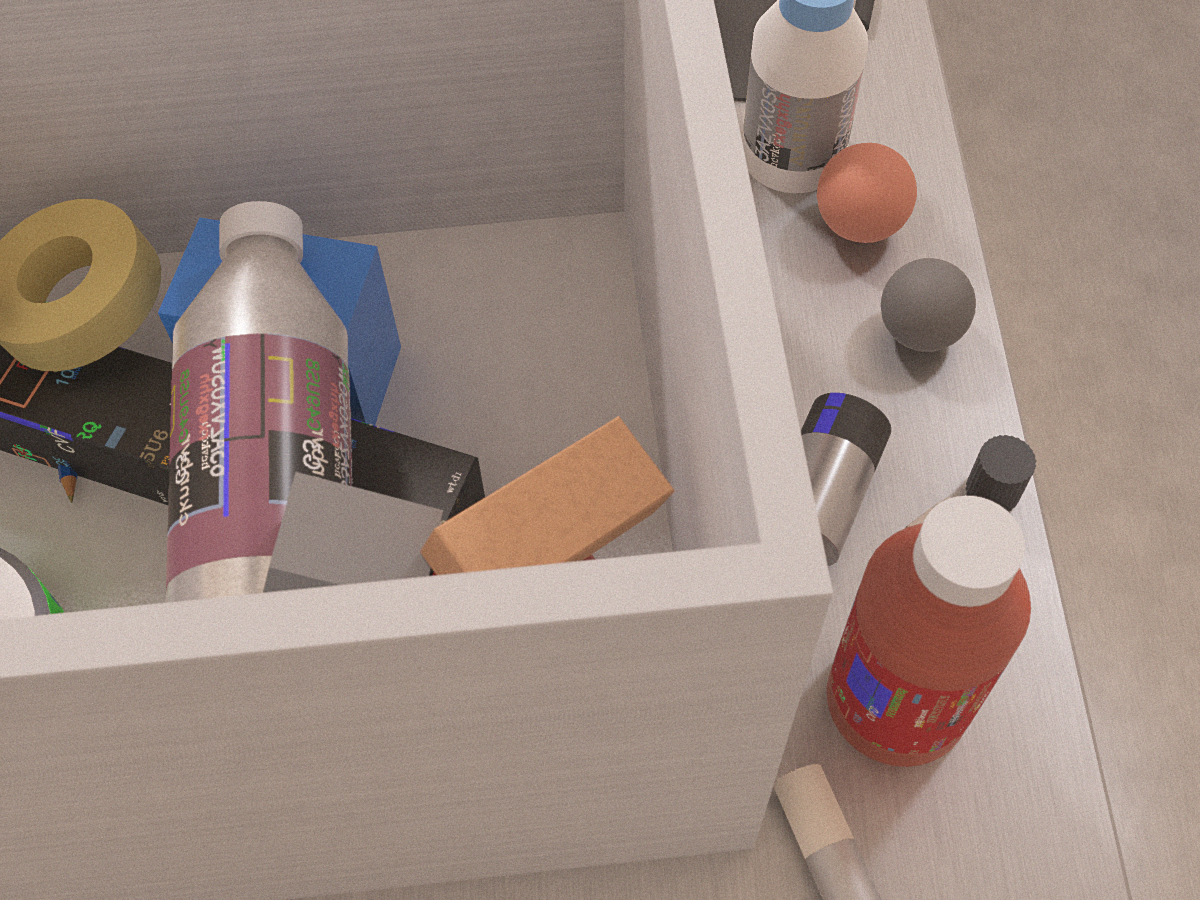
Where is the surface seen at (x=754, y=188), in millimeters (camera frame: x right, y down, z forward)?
(70, -119, 655)

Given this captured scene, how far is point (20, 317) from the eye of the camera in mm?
545

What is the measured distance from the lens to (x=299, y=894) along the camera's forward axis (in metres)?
0.50

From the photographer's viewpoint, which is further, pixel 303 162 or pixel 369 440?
pixel 303 162

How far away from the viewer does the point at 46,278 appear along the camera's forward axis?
57.2 centimetres

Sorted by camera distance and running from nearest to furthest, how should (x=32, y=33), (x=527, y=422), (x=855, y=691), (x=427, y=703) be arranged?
(x=427, y=703) < (x=855, y=691) < (x=32, y=33) < (x=527, y=422)

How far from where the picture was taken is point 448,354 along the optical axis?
0.61 metres

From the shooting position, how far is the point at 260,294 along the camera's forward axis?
488mm

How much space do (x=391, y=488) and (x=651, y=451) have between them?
11.1 cm

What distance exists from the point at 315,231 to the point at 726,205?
31.0 cm

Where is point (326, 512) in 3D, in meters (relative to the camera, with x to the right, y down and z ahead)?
(-0.081, 0.018, 0.424)

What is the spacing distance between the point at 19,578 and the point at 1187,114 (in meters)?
1.66

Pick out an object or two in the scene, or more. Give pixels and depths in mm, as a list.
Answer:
- ball [928, 304]: 579 mm
- bottle [251, 405]: 470 mm

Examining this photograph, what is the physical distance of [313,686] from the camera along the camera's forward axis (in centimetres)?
33.2

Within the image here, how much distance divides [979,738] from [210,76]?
0.38 meters

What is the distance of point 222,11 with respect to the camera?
0.52 m

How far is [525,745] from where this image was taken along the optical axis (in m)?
0.38

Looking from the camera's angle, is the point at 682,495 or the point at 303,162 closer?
the point at 682,495
